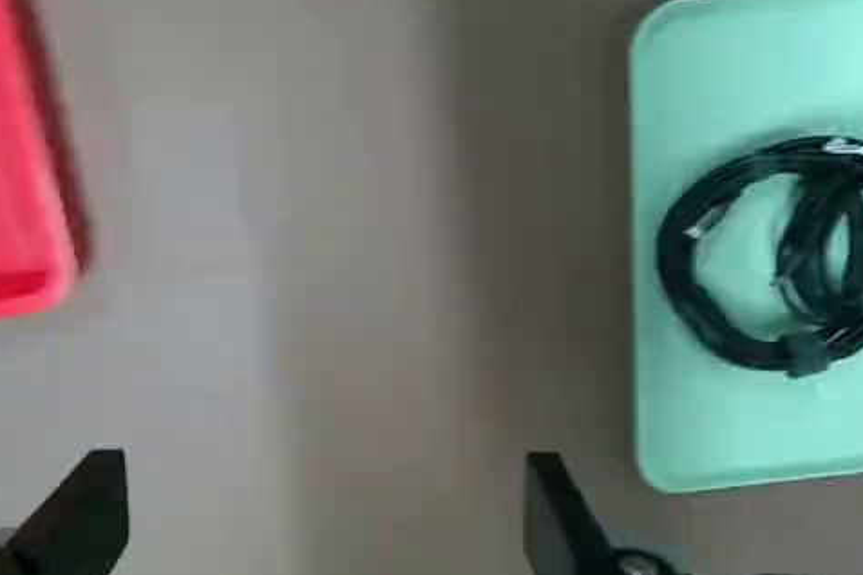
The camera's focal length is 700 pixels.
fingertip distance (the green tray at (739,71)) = 17.7 in
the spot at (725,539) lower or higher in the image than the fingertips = lower
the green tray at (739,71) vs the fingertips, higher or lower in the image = higher
